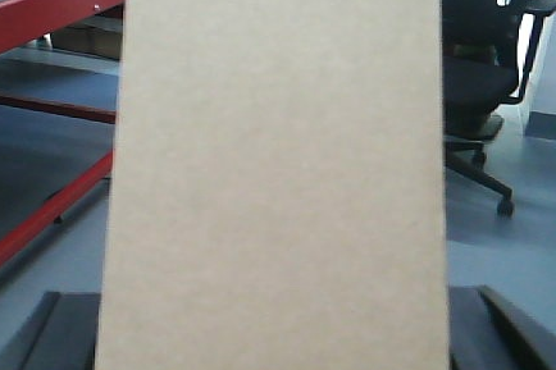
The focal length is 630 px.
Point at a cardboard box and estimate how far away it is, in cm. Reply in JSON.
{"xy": [272, 193], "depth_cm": 8.4}
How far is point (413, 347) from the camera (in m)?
0.081
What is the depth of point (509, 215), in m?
2.103
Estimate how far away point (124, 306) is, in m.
0.082
